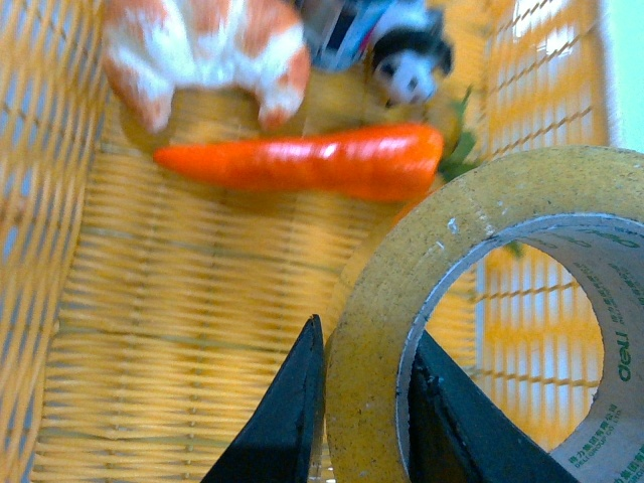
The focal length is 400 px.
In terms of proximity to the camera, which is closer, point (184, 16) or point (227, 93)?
point (184, 16)

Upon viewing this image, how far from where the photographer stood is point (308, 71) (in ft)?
0.673

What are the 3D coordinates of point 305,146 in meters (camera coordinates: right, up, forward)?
(-0.008, 0.048, 0.192)

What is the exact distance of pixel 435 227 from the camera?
83 mm

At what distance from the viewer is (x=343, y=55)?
22.0 cm

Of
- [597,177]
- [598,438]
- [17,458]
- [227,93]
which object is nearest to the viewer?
[597,177]

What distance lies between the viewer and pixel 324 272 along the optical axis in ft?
0.703

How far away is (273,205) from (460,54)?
0.162m

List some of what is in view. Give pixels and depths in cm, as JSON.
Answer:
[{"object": "orange-and-white croissant-like toy", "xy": [202, 41], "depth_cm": 18.3}, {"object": "tray", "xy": [152, 352], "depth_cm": 18.6}, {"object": "orange carrot", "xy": [303, 166], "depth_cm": 19.2}, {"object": "figurine", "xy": [408, 62], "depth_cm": 21.3}, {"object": "tape", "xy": [374, 303], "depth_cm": 8.2}]

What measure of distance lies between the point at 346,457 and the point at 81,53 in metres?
0.211

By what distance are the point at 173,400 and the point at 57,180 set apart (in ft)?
0.371

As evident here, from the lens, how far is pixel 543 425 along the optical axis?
0.195 m

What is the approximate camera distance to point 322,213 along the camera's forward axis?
0.220m

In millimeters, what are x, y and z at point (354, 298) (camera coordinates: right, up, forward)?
(7, -10, 82)

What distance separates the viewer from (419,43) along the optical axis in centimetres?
21.3

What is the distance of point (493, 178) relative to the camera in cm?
8.3

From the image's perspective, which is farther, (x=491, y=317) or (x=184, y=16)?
(x=491, y=317)

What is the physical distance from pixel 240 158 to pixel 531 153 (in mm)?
138
